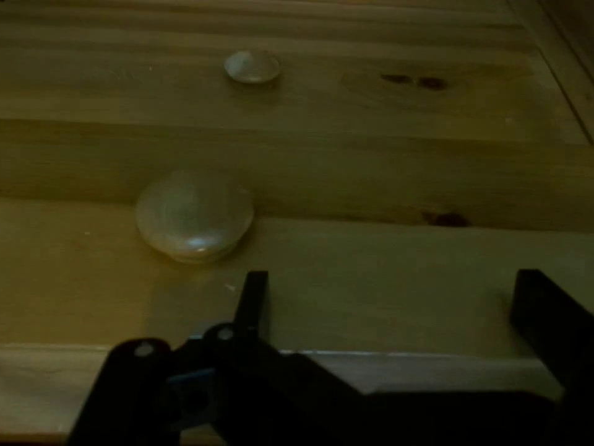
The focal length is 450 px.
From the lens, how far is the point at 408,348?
0.498 feet

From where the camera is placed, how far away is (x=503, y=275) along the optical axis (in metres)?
0.174

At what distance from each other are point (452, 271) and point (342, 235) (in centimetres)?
4.6

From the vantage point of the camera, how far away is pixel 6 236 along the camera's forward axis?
18.4 centimetres

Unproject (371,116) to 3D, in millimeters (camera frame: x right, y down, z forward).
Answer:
(51, -73, 310)

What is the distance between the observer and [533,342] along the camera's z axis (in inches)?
5.77

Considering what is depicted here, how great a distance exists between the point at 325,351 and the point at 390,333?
0.024 meters

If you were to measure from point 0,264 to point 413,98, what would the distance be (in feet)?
0.891

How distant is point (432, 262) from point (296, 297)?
0.056 meters

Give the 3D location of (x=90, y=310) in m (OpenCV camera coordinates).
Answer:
(-0.072, 0.031, 0.161)

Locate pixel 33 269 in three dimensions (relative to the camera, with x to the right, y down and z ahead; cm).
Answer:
(-9.9, 1.8, 17.3)

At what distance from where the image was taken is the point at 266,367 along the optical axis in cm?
9.5

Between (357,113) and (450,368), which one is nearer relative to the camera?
(450,368)

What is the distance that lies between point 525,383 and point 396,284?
0.178 ft

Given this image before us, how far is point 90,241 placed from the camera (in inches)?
7.20

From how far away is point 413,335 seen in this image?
0.509 feet

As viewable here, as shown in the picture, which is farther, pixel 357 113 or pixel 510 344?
pixel 357 113

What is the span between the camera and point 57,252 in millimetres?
179

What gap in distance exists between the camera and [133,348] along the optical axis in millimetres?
106

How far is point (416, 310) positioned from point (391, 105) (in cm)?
19.8
